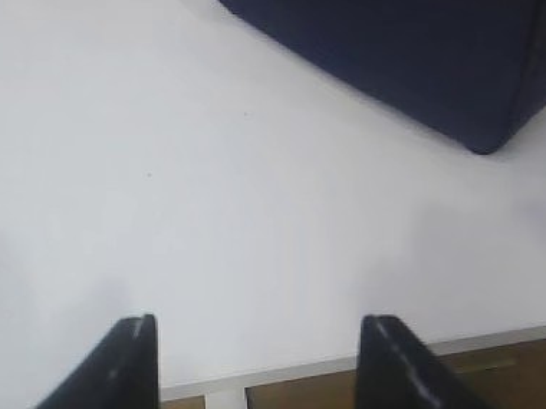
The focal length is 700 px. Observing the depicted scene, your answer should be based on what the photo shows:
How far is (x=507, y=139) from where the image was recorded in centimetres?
33.1

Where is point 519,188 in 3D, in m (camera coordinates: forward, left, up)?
(0.327, -0.112, 0.007)

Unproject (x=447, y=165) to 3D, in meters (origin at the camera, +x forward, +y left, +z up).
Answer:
(0.334, -0.081, 0.018)

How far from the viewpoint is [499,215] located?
31.7cm

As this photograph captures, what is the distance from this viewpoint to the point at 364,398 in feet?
0.371

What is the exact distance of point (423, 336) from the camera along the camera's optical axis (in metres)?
0.279

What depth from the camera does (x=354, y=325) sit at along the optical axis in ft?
0.915

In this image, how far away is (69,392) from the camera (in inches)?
3.55

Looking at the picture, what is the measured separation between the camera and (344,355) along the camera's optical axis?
10.66 inches

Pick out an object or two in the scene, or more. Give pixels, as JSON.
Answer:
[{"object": "white table", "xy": [144, 191]}]

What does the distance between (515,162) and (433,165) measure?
3.9 cm

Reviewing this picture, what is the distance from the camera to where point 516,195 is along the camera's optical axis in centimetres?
32.4
